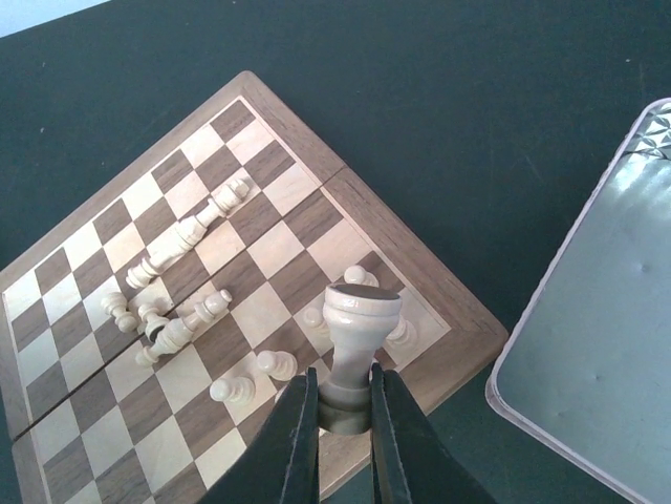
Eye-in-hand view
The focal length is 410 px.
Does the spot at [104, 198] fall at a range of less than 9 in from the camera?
no
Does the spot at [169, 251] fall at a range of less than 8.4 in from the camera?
no
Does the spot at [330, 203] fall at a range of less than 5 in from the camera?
no
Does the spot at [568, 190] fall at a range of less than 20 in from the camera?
yes
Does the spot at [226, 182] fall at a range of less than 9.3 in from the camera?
no
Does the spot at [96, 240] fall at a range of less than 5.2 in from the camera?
no
